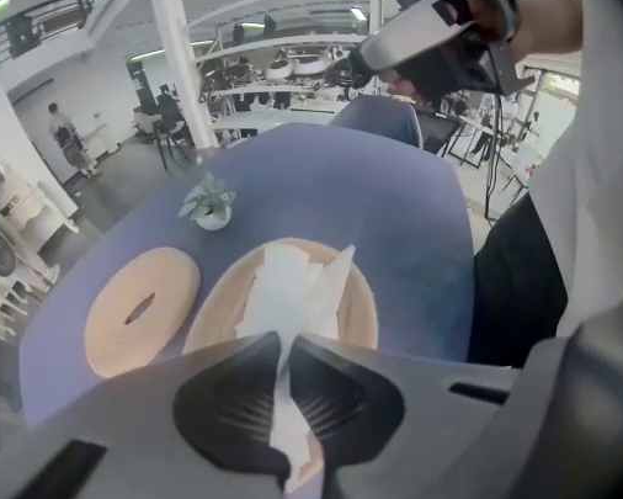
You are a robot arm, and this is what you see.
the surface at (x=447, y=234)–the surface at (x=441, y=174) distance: 243 mm
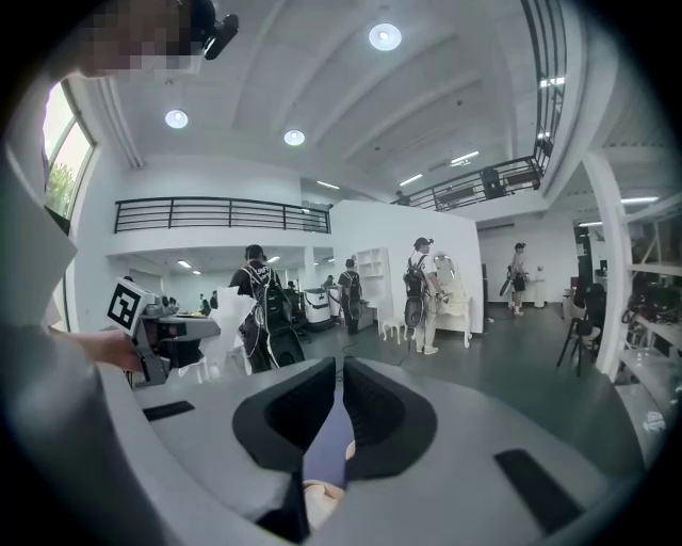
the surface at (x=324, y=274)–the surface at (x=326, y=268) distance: 333 mm
